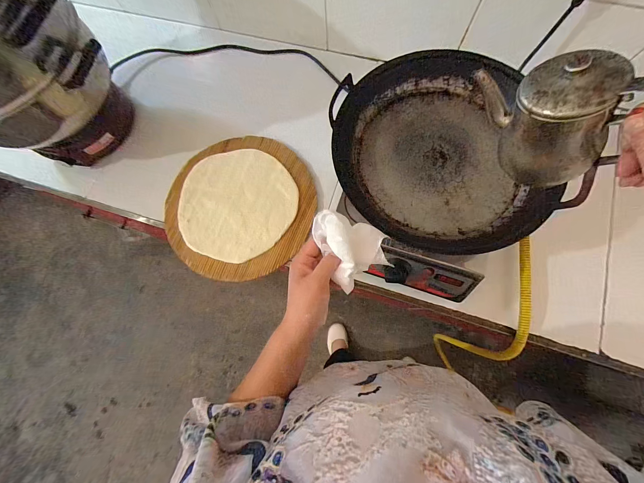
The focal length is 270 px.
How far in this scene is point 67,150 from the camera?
63.6cm

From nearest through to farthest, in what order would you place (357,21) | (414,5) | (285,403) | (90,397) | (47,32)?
1. (285,403)
2. (90,397)
3. (47,32)
4. (414,5)
5. (357,21)

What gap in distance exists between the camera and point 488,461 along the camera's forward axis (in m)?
0.191

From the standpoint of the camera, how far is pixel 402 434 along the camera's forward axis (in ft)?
0.689

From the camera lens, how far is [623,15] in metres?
0.486

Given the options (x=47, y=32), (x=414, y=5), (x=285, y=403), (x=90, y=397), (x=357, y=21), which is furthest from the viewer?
(x=357, y=21)

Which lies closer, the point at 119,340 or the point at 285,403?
the point at 285,403

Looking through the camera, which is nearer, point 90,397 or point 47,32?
point 90,397

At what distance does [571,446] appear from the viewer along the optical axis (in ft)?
0.708

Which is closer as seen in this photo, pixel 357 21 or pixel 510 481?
pixel 510 481

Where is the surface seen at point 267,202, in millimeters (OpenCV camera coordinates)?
(-131, -94, 646)

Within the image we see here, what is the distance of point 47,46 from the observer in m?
0.476

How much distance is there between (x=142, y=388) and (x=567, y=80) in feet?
2.412

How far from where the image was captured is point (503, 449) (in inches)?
7.71

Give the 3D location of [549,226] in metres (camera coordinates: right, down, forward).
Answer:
(0.477, -0.032, 0.568)

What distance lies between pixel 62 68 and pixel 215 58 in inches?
15.71

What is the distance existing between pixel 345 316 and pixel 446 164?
0.976 m

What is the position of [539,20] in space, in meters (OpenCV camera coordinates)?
(0.420, -0.428, 0.524)

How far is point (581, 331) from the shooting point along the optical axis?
55.7 cm

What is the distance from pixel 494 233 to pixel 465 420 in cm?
31.8

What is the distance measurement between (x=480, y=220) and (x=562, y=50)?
41.4 cm

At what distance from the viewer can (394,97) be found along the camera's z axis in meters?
0.532

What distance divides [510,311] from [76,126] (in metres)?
1.031
